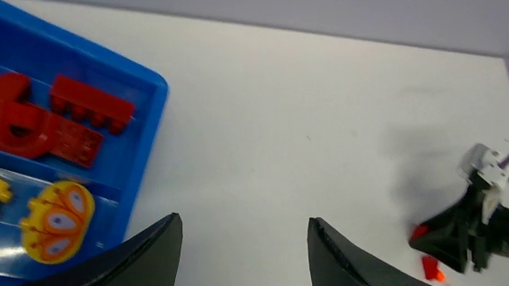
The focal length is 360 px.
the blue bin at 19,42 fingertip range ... 0.226 meters
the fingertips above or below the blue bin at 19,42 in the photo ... below
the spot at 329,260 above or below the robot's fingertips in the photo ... below
